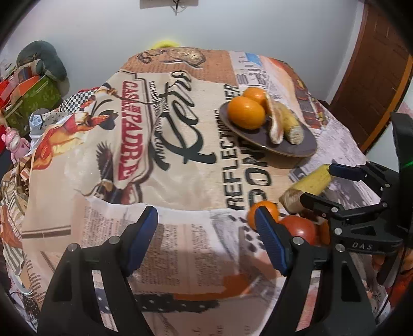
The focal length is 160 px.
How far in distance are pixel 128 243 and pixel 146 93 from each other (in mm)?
315

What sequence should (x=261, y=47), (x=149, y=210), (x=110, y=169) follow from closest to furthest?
(x=149, y=210) → (x=110, y=169) → (x=261, y=47)

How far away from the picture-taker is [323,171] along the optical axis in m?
0.183

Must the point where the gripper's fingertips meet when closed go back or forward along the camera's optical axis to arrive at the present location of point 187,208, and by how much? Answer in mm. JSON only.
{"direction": "forward", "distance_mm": 42}

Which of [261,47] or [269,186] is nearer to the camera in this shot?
[269,186]

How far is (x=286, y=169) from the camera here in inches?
8.59

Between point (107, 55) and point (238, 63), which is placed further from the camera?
point (107, 55)

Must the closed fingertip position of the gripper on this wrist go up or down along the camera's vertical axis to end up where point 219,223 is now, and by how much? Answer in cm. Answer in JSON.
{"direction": "down", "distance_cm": 2.7}

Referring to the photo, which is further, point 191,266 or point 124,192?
point 124,192

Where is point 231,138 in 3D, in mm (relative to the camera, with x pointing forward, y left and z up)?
(243, -39, 44)

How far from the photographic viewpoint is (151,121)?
254 mm

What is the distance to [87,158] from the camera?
172mm

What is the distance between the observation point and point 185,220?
0.537 feet

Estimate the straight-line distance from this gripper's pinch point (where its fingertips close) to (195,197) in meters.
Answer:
0.053

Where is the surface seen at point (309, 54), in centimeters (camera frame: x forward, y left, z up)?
(107.6, -106.6, 116.9)

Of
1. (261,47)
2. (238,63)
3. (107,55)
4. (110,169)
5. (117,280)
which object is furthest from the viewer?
(261,47)

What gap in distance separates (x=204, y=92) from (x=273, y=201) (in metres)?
0.273

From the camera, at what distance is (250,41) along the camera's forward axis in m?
0.983

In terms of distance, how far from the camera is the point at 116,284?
0.044 meters

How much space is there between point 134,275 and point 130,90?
33.2 cm

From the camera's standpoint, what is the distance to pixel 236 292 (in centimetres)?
11.4

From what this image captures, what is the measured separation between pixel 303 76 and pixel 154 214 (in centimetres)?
195.1

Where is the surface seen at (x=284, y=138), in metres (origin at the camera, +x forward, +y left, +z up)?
(0.256, -0.138, 0.050)

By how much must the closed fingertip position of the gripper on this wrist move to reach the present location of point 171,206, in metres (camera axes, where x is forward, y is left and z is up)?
(0.040, 0.040, -0.010)

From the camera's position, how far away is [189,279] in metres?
0.119

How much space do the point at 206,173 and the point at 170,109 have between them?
12.8 centimetres

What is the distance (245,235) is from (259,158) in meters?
0.118
